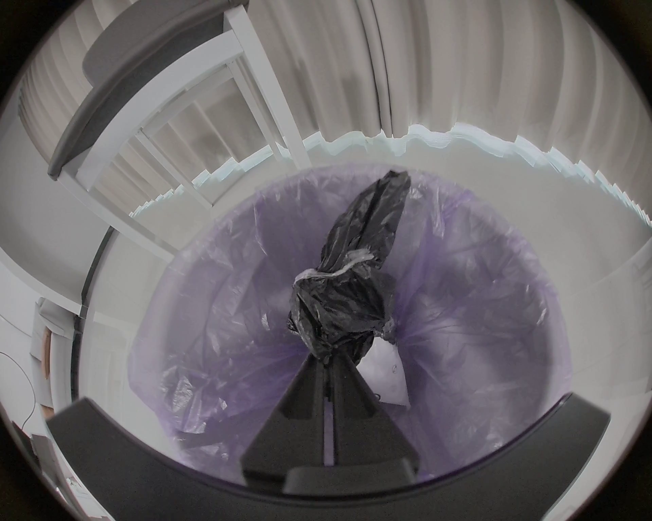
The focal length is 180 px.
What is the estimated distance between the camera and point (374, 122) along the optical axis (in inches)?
17.28

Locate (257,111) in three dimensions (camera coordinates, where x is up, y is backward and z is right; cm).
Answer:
(50.0, -44.5, -22.3)

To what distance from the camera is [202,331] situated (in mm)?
107

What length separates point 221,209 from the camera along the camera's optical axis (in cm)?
59.2

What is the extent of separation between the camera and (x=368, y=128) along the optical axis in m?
0.461

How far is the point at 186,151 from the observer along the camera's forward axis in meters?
0.610

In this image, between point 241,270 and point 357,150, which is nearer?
point 241,270

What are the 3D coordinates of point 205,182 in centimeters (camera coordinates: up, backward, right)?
(41.7, -76.4, -62.8)

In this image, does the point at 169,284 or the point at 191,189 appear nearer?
the point at 169,284

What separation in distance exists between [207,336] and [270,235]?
90 millimetres

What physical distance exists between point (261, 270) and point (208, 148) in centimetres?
88.1

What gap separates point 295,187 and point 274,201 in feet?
0.058

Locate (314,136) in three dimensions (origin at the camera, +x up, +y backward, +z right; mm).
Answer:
(495, -600, -41)

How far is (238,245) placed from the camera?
123 millimetres

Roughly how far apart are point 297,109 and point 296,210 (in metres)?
0.635

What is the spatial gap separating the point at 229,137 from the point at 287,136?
1.887 feet

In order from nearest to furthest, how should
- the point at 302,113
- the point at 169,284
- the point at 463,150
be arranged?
1. the point at 169,284
2. the point at 463,150
3. the point at 302,113

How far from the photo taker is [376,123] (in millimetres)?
440

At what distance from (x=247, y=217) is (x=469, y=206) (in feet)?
0.453

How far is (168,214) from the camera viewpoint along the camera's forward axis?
2.533 feet

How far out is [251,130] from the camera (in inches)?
23.30

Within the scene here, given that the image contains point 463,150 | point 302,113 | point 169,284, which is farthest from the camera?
point 302,113

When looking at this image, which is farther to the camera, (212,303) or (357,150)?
(357,150)
